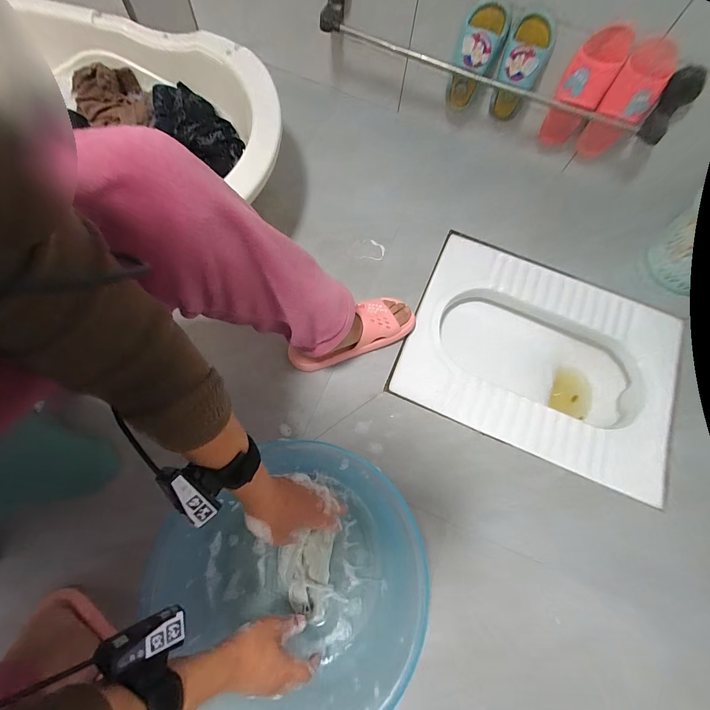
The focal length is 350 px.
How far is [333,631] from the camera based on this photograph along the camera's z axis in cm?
53.0

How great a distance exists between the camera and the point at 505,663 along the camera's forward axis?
1.802 feet

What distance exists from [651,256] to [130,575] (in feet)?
3.98

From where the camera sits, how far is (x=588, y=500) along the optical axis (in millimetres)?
639

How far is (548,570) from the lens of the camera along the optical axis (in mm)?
592

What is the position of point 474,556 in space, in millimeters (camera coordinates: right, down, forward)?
(207, 349, 598)

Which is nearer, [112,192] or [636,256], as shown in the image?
[112,192]

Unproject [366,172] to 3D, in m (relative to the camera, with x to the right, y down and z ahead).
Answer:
(0.028, -0.453, 0.858)

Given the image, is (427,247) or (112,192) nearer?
(112,192)

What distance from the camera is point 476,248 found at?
0.82 meters

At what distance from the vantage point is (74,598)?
1.748 feet

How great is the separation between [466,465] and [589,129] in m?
0.76

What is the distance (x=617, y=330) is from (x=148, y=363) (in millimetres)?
905

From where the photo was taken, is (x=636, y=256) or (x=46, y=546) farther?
(x=636, y=256)

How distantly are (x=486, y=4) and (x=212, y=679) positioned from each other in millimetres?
1077

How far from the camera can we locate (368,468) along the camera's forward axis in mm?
534

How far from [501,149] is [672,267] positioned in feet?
1.54

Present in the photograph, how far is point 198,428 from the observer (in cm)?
32.3

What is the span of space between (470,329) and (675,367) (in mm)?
434

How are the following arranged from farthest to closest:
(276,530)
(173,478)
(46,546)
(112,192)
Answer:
1. (46,546)
2. (276,530)
3. (173,478)
4. (112,192)

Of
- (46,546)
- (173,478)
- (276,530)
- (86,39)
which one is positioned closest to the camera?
(173,478)

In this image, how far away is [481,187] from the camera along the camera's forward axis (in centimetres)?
90.6

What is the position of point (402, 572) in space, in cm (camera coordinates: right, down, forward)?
(7.7, 35.5, 56.4)
